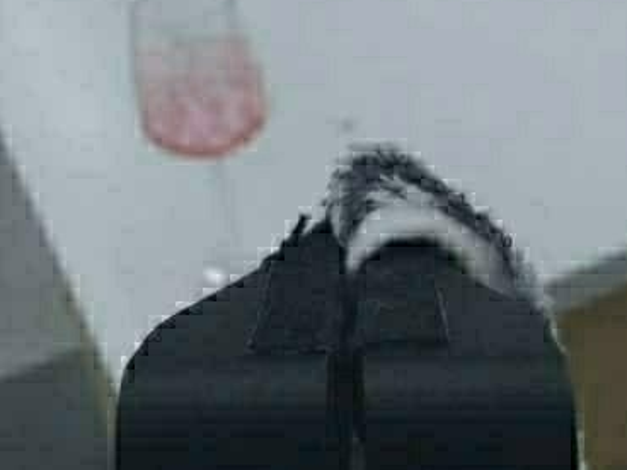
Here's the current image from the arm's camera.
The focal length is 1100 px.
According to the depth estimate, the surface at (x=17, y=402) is 189 cm from the camera.
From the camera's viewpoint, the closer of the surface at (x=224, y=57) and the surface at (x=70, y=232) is the surface at (x=224, y=57).
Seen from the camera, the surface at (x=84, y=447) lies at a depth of 178 cm.
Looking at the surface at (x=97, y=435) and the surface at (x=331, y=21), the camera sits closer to the surface at (x=331, y=21).
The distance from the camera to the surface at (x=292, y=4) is 110 cm.
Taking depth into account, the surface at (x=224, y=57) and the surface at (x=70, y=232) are 26 cm apart.
